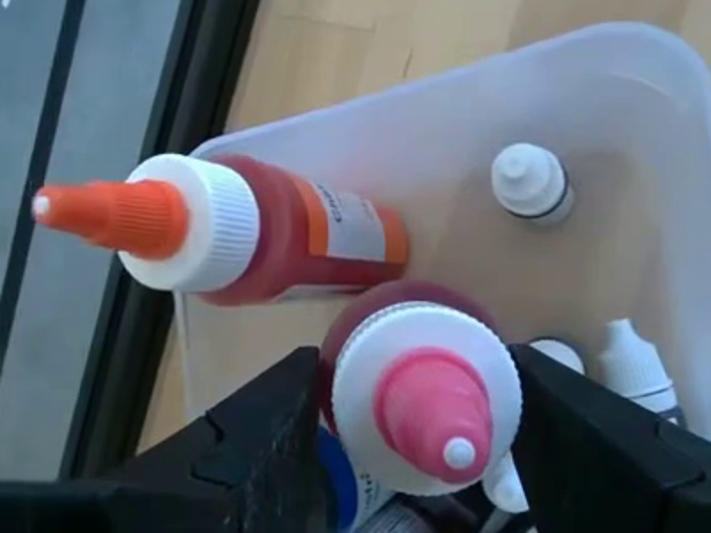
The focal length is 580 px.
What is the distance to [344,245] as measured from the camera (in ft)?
0.499

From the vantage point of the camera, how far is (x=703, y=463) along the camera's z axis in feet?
0.205

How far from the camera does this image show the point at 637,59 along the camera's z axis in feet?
0.548

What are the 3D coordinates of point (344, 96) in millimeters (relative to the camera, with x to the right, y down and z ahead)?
(-4, -62, 209)

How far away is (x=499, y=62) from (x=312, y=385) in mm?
137

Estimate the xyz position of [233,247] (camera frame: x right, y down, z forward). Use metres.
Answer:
(-0.025, -0.004, 0.116)

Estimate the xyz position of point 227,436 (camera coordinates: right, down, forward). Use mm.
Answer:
(-16, 21, 71)

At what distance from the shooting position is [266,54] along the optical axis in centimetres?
22.4

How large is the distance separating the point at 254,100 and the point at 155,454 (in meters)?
0.183

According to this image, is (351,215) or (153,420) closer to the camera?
(351,215)

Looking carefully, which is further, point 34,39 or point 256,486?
point 34,39

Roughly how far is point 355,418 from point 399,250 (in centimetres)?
10.6

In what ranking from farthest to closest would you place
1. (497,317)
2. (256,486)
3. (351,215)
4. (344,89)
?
(344,89)
(497,317)
(351,215)
(256,486)

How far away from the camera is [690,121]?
0.160 m

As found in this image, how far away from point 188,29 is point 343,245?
129mm

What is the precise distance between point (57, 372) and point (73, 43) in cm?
68.2

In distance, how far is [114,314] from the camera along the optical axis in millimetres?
244

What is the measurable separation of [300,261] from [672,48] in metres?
0.124

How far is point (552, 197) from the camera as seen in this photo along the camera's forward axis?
0.517 ft

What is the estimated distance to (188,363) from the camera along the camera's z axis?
231mm

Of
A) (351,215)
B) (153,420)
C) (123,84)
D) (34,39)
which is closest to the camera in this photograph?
(351,215)

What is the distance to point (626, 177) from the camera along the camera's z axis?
0.547 ft

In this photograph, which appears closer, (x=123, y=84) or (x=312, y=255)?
(x=312, y=255)
